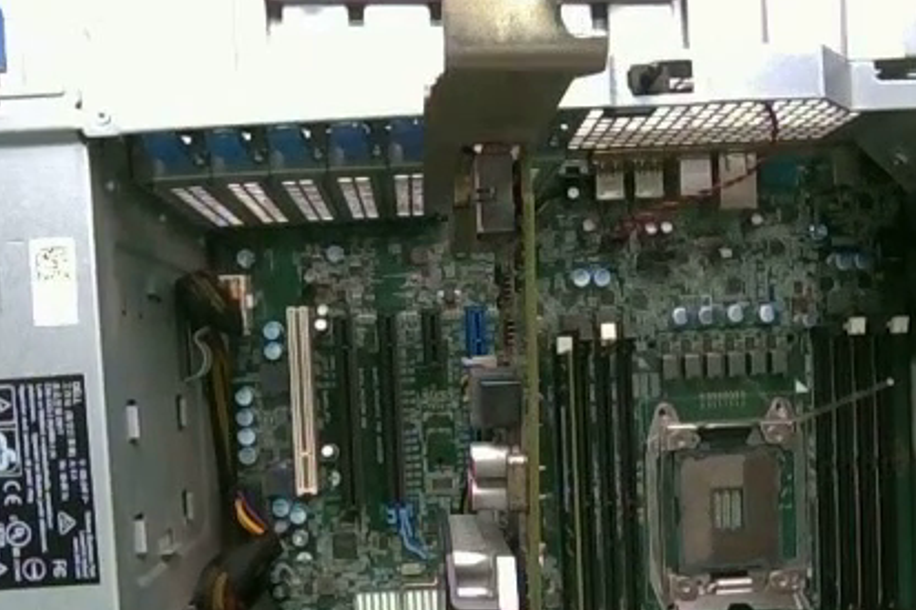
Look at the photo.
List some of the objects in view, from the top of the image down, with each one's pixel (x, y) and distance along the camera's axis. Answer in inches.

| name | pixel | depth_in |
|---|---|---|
| black ram slot | [389, 347] | 16.2 |
| black ram slot | [347, 422] | 16.2 |
| metal cpu socket | [728, 502] | 16.4 |

